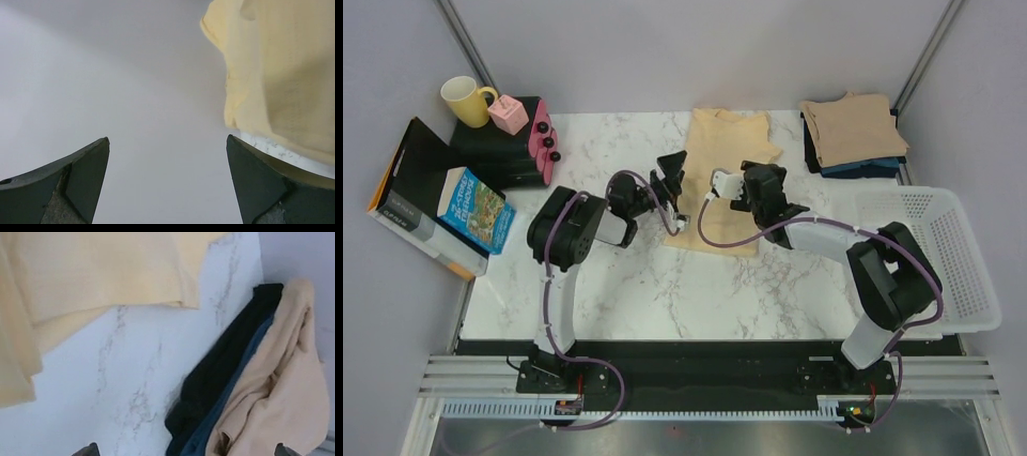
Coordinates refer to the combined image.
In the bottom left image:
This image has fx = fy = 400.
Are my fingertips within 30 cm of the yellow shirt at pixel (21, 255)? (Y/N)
Y
